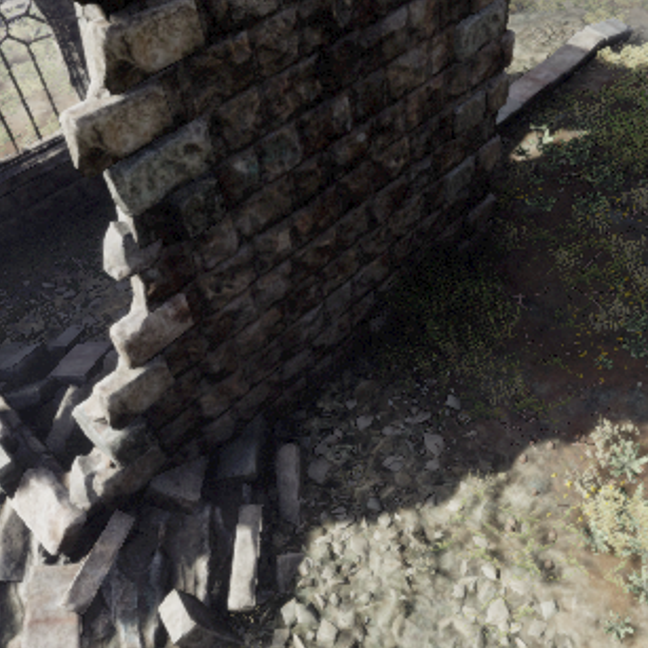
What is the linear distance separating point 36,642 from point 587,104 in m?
9.43

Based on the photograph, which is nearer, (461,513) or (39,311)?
(461,513)

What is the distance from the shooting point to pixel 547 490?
605 centimetres

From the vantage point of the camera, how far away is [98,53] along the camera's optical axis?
3.69m

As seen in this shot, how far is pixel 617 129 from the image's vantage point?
878cm

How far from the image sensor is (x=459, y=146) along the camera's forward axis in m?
7.04

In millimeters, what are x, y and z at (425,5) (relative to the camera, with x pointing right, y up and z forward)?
(855, 2684, 5447)

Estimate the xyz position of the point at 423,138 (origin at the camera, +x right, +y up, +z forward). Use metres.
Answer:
(0.98, 1.83, 6.45)

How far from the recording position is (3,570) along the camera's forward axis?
5.68 metres

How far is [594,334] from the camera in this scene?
7044 mm

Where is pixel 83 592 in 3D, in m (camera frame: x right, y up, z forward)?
(-1.85, -2.05, 5.48)

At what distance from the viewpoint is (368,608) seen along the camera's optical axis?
18.9ft

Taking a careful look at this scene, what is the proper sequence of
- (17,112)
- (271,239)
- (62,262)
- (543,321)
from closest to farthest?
(271,239)
(543,321)
(62,262)
(17,112)

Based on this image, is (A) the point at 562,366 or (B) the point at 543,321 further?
(B) the point at 543,321

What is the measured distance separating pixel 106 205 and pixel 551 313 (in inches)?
281

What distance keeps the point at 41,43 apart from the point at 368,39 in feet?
48.1

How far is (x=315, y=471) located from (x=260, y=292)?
199 cm

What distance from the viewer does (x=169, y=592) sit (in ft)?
19.0

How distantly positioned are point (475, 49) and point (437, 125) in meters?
0.79

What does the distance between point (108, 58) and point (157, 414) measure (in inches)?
117

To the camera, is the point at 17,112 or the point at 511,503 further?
the point at 17,112

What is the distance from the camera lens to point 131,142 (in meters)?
4.06

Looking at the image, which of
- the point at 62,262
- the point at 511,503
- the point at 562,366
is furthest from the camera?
the point at 62,262
